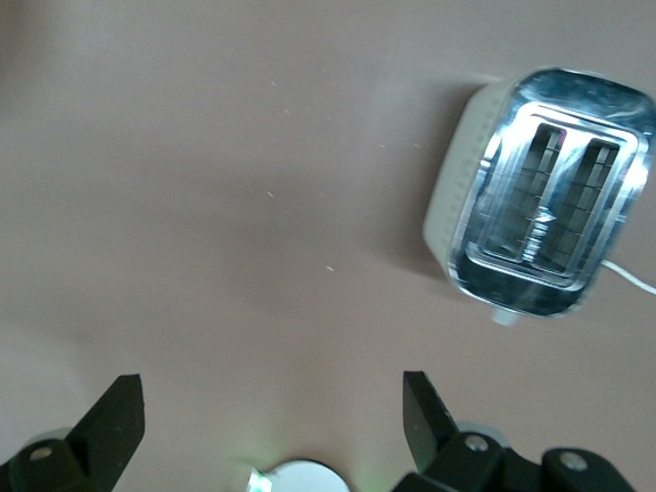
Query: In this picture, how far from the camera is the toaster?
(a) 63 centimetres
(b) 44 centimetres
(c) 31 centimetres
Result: (b) 44 centimetres
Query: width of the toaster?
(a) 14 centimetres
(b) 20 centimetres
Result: (b) 20 centimetres
